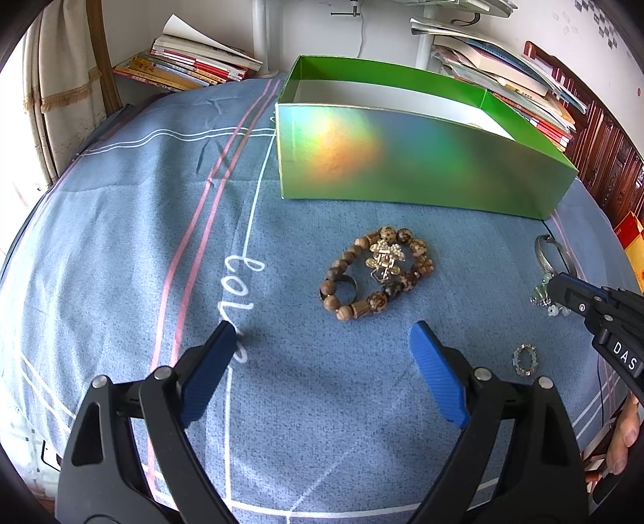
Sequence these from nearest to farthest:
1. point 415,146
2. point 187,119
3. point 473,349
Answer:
1. point 473,349
2. point 415,146
3. point 187,119

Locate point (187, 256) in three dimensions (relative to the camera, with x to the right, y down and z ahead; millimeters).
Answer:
(-86, 0, 143)

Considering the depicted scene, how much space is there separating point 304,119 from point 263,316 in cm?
10.9

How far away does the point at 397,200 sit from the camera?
0.174 metres

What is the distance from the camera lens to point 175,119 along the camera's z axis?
27.7 cm

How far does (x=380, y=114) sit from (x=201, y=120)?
26.5 cm

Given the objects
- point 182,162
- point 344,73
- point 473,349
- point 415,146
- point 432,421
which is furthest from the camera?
point 344,73

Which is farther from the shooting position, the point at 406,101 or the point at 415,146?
the point at 406,101

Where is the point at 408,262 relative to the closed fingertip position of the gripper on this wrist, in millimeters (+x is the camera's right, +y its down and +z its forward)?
(54, -31, 16)

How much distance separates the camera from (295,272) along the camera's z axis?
142mm

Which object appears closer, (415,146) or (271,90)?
(415,146)

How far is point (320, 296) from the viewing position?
13.3 centimetres

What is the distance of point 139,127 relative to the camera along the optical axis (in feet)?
0.914

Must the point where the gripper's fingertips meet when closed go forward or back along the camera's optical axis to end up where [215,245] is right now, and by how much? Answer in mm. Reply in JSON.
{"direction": "forward", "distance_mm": 20}

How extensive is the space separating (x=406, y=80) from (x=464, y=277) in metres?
0.266

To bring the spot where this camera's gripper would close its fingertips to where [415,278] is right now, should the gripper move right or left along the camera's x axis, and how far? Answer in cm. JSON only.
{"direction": "right", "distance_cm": 5.3}

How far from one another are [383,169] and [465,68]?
1.101ft

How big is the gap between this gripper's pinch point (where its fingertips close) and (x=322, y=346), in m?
0.017

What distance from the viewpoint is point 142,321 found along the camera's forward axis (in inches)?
4.54

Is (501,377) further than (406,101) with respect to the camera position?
No

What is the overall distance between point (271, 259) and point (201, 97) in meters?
0.371

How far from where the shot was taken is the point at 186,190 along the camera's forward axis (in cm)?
18.2

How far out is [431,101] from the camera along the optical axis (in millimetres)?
270

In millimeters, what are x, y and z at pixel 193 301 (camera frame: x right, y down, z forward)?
(-73, 26, 126)

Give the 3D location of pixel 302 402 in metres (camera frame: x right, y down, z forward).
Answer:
(-0.009, 0.068, 0.100)

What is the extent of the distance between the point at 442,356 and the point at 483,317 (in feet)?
0.237

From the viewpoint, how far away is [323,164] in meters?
0.148
